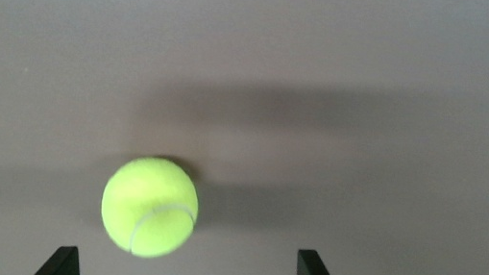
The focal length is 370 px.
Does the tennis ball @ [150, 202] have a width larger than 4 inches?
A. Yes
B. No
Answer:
B. No
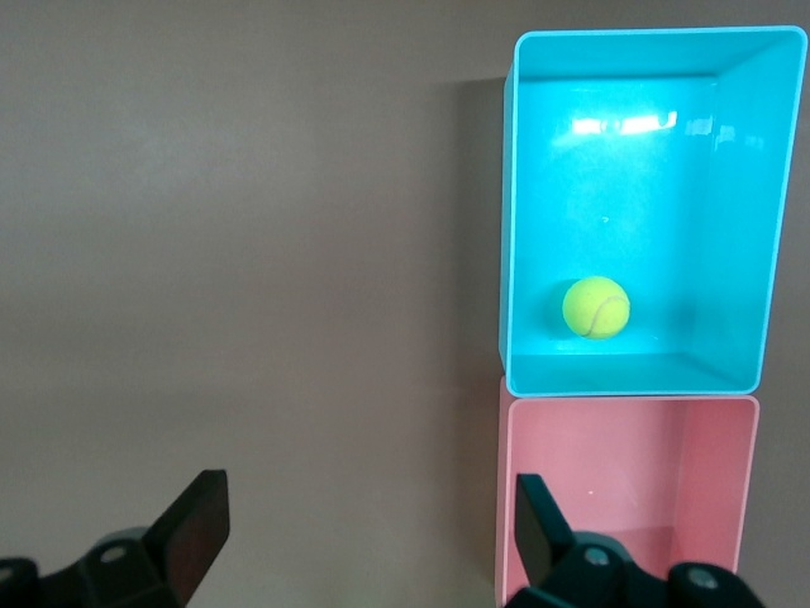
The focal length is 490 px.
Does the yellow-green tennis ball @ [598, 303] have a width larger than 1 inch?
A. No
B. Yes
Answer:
B. Yes
